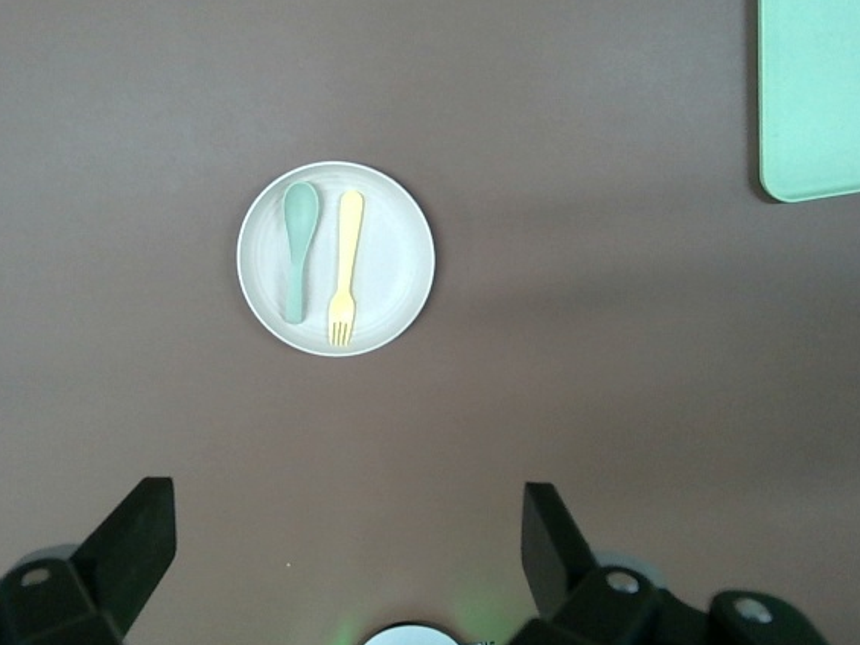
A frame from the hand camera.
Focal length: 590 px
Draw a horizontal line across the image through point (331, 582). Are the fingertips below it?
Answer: no
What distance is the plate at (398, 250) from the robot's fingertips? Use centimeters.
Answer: 44.9
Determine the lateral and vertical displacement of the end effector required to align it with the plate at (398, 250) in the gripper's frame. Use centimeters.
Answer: right by 2.1 / up by 6.8
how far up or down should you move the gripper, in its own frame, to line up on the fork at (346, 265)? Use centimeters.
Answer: up by 5.3
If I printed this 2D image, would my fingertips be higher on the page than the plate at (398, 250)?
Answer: no
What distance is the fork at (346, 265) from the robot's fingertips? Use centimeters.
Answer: 44.7
